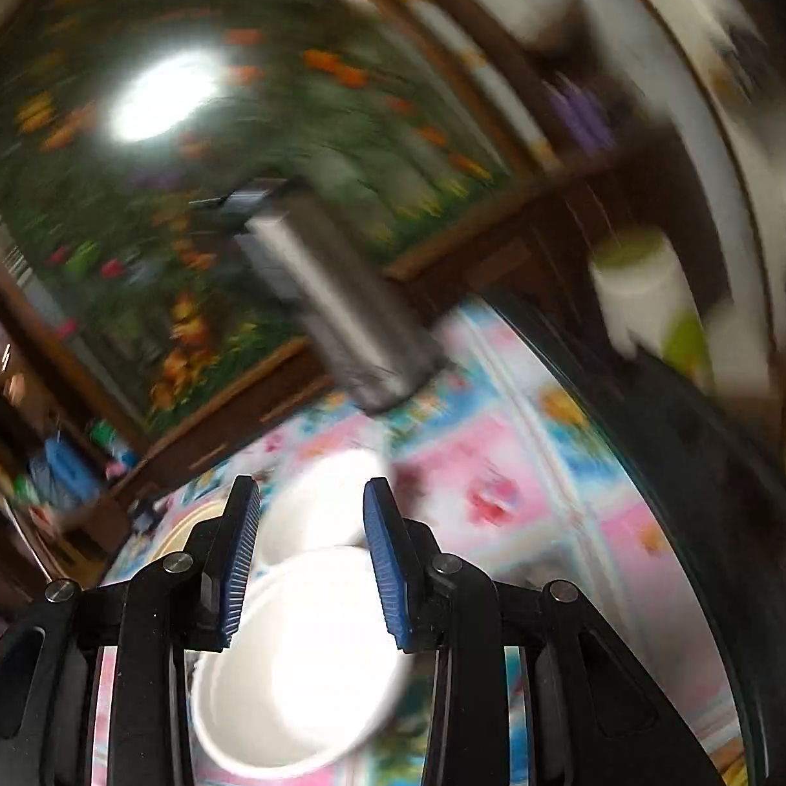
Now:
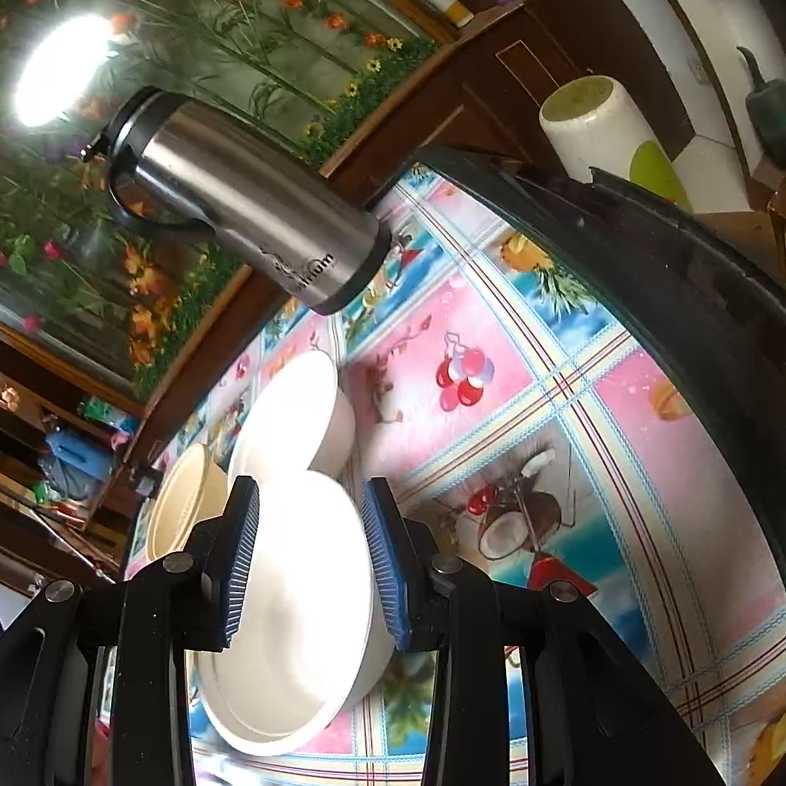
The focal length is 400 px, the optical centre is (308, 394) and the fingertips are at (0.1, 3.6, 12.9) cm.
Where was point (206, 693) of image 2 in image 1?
[197, 707]
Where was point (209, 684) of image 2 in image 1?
[201, 701]
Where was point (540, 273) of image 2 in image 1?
[574, 426]
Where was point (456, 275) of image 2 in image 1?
[502, 414]
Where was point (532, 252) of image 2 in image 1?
[571, 407]
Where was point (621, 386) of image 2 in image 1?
[622, 527]
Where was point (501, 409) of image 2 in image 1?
[521, 530]
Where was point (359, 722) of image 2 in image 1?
[343, 771]
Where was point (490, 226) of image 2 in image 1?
[539, 377]
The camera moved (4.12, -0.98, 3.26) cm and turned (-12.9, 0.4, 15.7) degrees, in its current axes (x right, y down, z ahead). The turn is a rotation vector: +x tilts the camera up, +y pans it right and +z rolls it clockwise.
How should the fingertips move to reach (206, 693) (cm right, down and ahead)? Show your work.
Same point in image 1: (197, 707)
Lens distortion: too large to triangulate
Depth by eye ≈ 16.9 cm
Right of the camera ≈ -5.6 cm
Down from the camera ≈ 16.5 cm
Offset = (right, down, depth) - fingertips = (-5.6, 16.5, 16.9) - (0.1, 3.6, 12.9) = (-5.7, 12.9, 4.0) cm
Between the fingers? no
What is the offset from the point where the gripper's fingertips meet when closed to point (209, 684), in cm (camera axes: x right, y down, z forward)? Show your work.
Same point in image 1: (201, 701)
Lens distortion: too large to triangulate
Depth by eye ≈ 17.5 cm
Right of the camera ≈ -5.5 cm
Down from the camera ≈ 16.3 cm
Offset = (right, down, depth) - fingertips = (-5.5, 16.3, 17.5) - (0.1, 3.6, 12.9) = (-5.6, 12.7, 4.6) cm
Between the fingers? no
